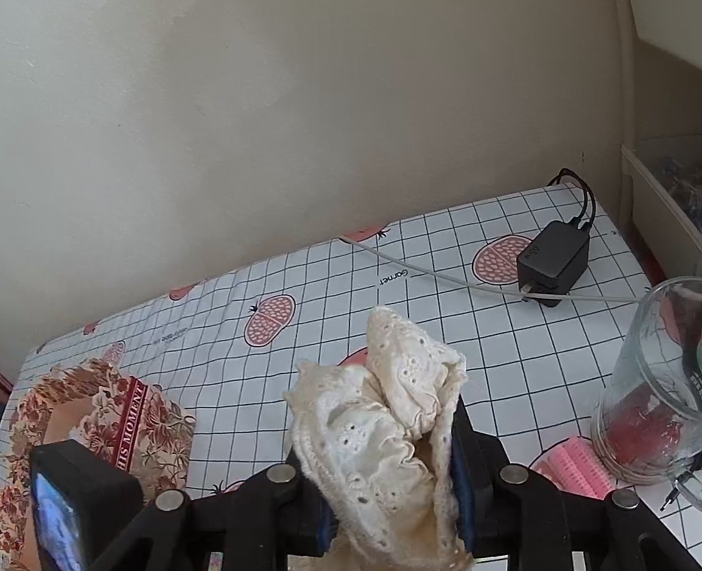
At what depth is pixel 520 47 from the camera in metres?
0.321

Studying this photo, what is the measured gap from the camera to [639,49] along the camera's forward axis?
0.263 metres

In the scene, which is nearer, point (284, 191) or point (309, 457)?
point (309, 457)

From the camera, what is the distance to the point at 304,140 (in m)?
0.433

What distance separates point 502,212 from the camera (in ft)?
1.241

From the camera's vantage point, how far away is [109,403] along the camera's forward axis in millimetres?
259

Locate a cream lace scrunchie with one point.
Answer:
(386, 442)

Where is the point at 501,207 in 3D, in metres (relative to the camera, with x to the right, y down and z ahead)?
(0.165, -0.088, 0.384)

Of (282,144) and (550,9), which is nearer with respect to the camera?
(550,9)

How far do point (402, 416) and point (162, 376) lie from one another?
0.416 meters

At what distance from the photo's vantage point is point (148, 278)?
0.616 m

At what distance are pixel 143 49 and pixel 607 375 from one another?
583mm

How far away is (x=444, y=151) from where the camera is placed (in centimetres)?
43.0

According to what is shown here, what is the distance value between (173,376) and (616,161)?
2.096 ft

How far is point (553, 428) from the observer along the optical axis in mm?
217

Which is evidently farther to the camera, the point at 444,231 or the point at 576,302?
the point at 444,231

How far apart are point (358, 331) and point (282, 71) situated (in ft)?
0.981

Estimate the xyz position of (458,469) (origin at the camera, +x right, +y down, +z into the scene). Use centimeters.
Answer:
(2.5, 4.5, 8.1)
